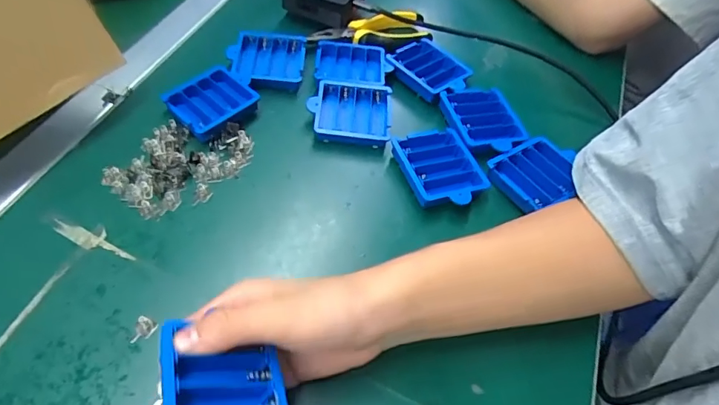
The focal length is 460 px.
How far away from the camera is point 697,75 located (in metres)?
0.296

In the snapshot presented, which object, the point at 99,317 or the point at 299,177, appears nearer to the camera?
the point at 99,317

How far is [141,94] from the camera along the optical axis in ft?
1.398

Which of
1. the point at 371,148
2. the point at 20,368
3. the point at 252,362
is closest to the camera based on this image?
the point at 252,362

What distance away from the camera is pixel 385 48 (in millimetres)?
486

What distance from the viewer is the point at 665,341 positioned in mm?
321

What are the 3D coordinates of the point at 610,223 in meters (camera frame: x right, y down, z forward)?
(0.164, 0.013, 0.322)

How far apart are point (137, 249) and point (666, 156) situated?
367 millimetres

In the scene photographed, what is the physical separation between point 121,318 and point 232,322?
123 millimetres

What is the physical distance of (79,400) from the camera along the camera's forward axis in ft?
0.930

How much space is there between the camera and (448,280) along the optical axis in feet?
0.967

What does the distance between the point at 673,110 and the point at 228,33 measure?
1.346ft

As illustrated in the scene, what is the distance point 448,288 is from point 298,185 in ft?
0.540

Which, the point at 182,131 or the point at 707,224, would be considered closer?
the point at 707,224

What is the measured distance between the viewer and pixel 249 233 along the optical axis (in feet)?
1.200

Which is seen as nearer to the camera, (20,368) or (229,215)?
(20,368)

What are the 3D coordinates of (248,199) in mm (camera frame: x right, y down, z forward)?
(-94, -3, 380)

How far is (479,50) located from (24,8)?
435mm

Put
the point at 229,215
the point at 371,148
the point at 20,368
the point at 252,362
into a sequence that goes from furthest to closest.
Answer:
the point at 371,148
the point at 229,215
the point at 20,368
the point at 252,362

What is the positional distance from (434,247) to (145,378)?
209mm

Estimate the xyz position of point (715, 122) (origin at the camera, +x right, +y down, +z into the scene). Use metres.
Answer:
(0.203, -0.047, 0.283)

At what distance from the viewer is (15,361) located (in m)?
0.291

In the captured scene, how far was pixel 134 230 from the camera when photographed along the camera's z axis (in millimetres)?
352
